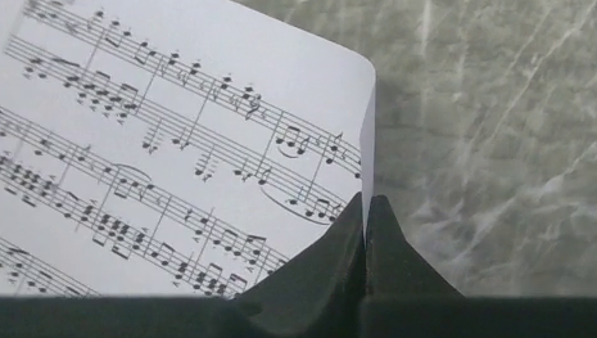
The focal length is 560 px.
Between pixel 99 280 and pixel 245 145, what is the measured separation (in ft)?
0.234

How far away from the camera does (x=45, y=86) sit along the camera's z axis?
0.218 m

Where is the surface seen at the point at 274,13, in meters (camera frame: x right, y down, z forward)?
(-0.009, -0.060, 0.215)

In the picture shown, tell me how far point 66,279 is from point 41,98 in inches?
2.61

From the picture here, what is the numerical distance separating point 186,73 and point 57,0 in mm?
54

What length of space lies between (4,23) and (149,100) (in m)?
0.060

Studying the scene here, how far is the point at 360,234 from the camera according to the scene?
0.112 meters

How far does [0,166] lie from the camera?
0.220 meters

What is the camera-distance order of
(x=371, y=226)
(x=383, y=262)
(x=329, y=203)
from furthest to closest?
(x=329, y=203), (x=371, y=226), (x=383, y=262)

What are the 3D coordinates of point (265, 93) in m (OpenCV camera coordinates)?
(-0.012, -0.028, 0.212)

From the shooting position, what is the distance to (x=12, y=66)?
219 millimetres

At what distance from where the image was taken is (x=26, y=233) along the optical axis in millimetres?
220

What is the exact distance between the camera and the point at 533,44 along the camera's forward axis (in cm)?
21.0

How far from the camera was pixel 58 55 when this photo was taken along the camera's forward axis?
0.218 metres

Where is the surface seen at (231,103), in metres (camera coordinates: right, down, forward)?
(-0.024, -0.025, 0.213)

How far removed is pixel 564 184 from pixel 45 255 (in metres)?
0.198

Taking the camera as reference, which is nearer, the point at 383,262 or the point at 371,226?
the point at 383,262

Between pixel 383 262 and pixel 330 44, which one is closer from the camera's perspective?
pixel 383 262

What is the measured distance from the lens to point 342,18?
0.702ft

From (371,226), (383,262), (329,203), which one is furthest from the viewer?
(329,203)

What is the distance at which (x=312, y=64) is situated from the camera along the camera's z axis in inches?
8.32

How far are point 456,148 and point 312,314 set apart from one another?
15.5cm
